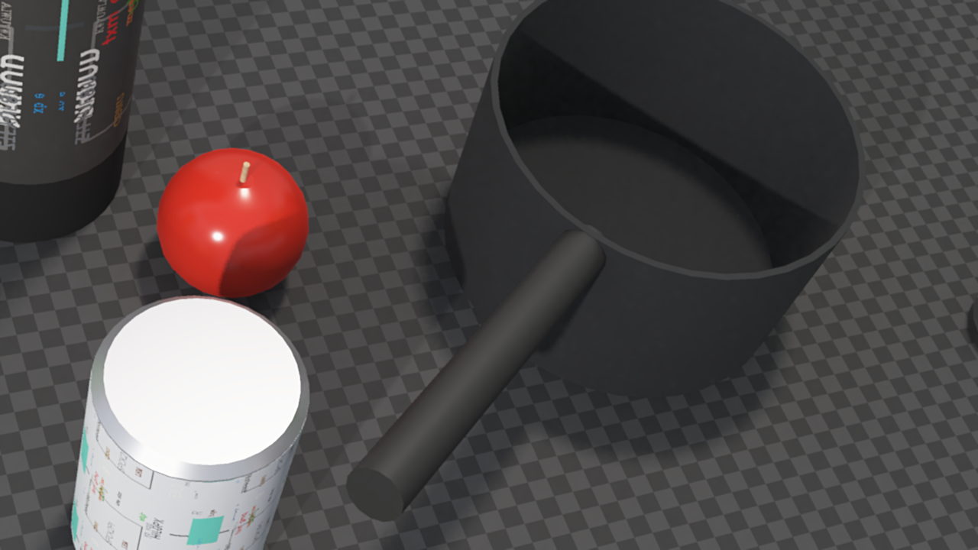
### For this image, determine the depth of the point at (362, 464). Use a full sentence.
Looking through the camera, the point at (362, 464) is about 21.9 inches away.

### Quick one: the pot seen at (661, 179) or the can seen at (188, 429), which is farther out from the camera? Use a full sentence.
From the camera's viewpoint, the farther of the can seen at (188, 429) and the pot seen at (661, 179) is the pot.

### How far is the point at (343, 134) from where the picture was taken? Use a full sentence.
The point at (343, 134) appears at a camera distance of 31.5 inches.

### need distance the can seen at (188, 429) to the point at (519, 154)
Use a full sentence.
As the crow flies, the can seen at (188, 429) to the point at (519, 154) is 11.8 inches.

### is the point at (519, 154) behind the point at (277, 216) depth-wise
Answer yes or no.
Yes.

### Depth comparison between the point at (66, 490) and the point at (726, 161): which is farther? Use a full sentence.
Of the point at (66, 490) and the point at (726, 161), the one farther from the camera is the point at (726, 161).

